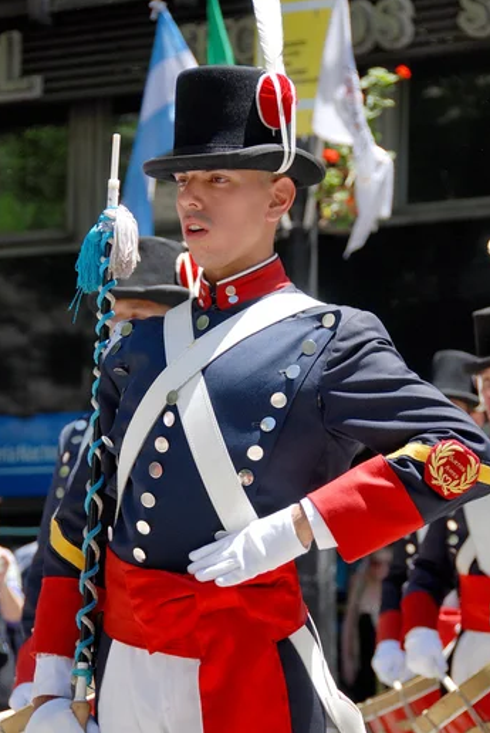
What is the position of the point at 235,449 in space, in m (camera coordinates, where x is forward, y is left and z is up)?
(6.92, 0.02, -0.18)

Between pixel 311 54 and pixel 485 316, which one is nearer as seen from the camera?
pixel 485 316

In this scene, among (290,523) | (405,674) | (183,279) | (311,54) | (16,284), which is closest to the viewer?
(290,523)

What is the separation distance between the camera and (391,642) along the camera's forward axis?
44.8ft

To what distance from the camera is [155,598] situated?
22.6 ft

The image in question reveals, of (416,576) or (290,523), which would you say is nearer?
(290,523)

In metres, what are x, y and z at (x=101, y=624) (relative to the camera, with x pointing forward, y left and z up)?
(7.36, 0.32, -0.58)

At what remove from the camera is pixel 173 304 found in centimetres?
1092

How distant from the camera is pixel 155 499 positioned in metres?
6.98

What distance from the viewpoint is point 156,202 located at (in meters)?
24.6

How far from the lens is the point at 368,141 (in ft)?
58.5

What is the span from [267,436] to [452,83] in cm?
1531

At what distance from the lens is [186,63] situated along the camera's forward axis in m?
18.8

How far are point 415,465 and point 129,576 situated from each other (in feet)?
2.37

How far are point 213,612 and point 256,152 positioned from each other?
1.03 meters

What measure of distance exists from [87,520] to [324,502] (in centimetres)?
94

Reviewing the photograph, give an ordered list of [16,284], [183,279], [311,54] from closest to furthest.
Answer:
1. [183,279]
2. [311,54]
3. [16,284]

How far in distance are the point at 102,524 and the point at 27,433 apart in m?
17.8

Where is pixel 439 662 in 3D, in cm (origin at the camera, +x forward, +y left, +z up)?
(1204, -72, -109)

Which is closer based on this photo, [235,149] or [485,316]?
[235,149]

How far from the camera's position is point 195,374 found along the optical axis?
7.09 meters

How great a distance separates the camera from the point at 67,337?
25.3 metres

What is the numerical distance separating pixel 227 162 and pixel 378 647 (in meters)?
6.76
